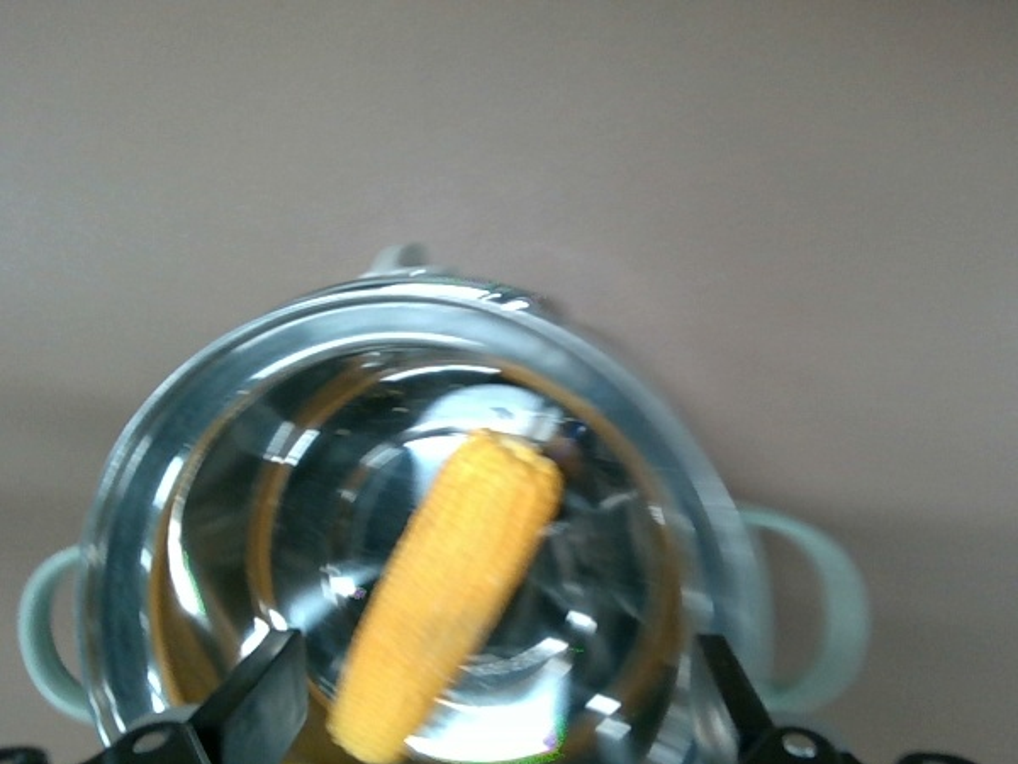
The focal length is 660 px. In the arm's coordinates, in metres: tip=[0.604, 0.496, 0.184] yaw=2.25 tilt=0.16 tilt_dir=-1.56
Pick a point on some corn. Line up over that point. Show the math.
Corn: pixel (465, 550)
Where the gripper would land: (553, 548)
Offset right in the image ≈ -0.030 m
Offset up in the image ≈ 0.005 m
Image right, in the arm's axes = (cos(yaw), sin(yaw)) = (cos(2.25), sin(2.25)) = (-0.628, 0.778)
Image up, in the arm's axes = (-sin(yaw), cos(yaw)) = (-0.778, -0.628)
Move = offset right × image right + offset up × image up = -0.030 × (-0.628, 0.778) + 0.005 × (-0.778, -0.628) = (0.015, -0.026) m
Target = tip + move = (0.604, 0.496) + (0.015, -0.026) = (0.619, 0.470) m
Length of the move = √(0.015² + (-0.026)²) = 0.030 m
Lined up before moving (within 0.02 m)? 0.030 ≥ 0.02, so no
